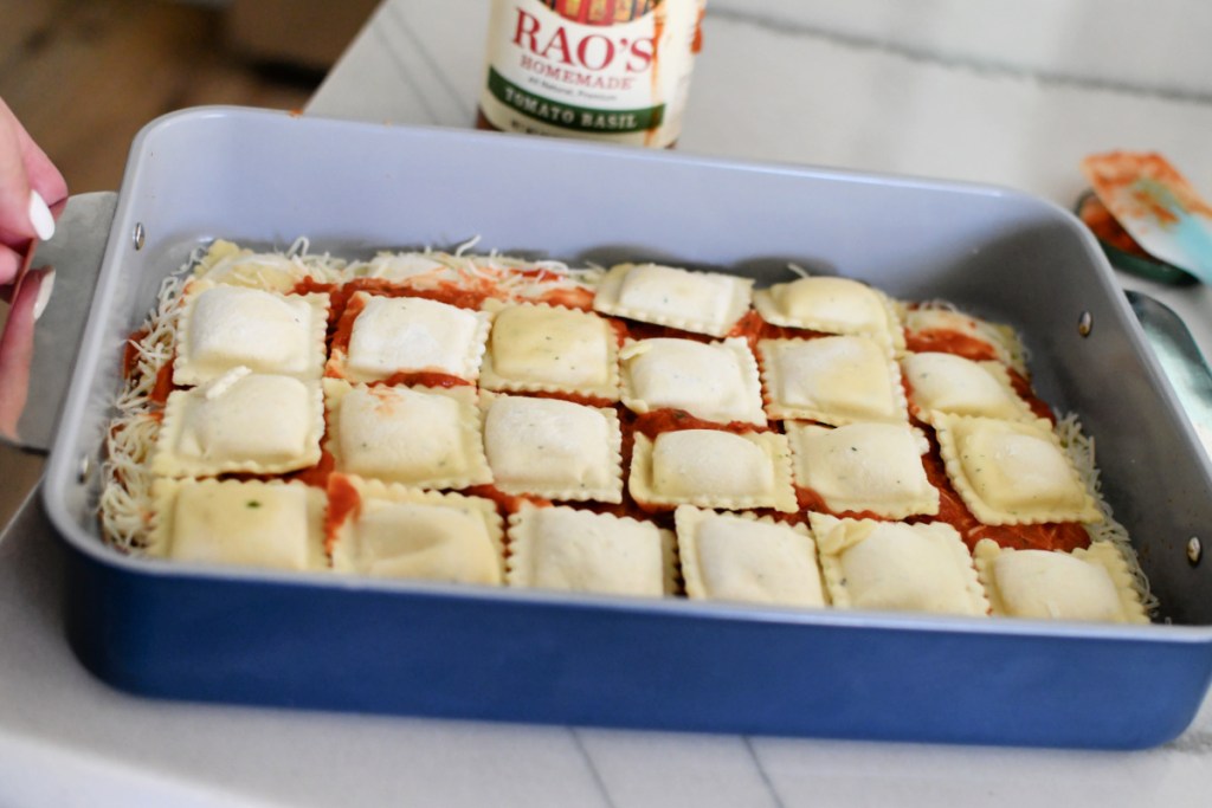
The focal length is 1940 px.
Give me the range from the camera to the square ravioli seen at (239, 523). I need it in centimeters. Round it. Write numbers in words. Fifty-nine centimetres
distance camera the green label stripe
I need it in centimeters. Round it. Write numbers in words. Seventy-four centimetres
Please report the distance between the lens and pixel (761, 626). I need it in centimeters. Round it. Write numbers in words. Fifty-five centimetres
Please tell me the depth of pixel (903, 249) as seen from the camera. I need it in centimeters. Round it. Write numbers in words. Seventy-six centimetres
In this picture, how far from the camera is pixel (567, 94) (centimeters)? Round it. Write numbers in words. Seventy-three centimetres
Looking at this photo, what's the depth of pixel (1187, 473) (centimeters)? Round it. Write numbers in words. Sixty-six centimetres
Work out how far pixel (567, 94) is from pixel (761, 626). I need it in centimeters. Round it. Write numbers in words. Twenty-six centimetres
